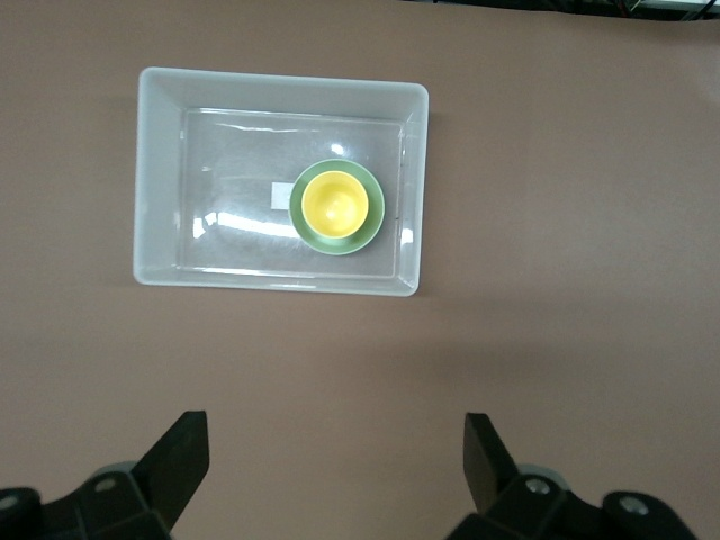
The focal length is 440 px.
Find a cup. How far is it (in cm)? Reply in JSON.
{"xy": [335, 206], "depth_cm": 54.5}
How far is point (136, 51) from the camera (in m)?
0.566
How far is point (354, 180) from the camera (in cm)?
51.7
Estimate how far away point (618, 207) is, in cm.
60.4
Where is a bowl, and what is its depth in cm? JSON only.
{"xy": [372, 230], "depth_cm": 55.4}
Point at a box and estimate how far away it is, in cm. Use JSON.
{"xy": [158, 181], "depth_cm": 51.7}
